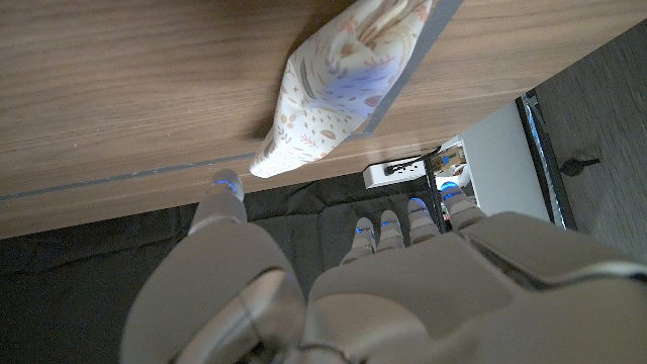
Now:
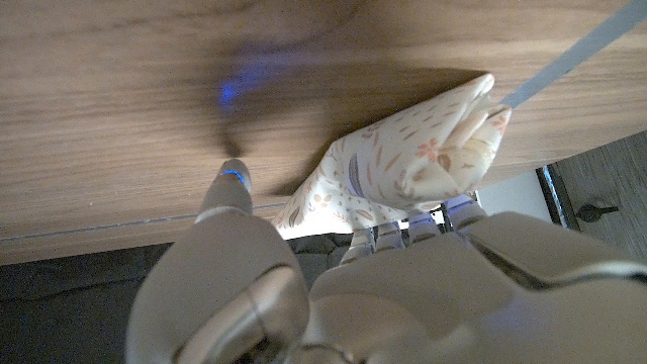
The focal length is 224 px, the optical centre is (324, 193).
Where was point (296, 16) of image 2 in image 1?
out of view
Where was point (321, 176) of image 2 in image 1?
[284, 94]
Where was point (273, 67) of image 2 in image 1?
out of view
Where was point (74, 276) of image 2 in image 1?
[73, 249]
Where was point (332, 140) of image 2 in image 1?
[288, 54]
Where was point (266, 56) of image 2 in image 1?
out of view
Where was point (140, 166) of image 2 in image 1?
[113, 90]
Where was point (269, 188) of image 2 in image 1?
[244, 127]
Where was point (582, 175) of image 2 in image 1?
[567, 130]
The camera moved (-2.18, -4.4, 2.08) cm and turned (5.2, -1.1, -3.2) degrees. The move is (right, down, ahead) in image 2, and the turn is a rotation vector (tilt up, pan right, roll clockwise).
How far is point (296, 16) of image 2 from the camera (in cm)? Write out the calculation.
Same point in image 1: out of view, so can't triangulate
Depth ≈ 6.9 cm
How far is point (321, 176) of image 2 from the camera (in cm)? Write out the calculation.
Same point in image 1: (284, 94)
Lens distortion: small, but non-square pixels can throw off triangulation
Depth ≈ 15.6 cm
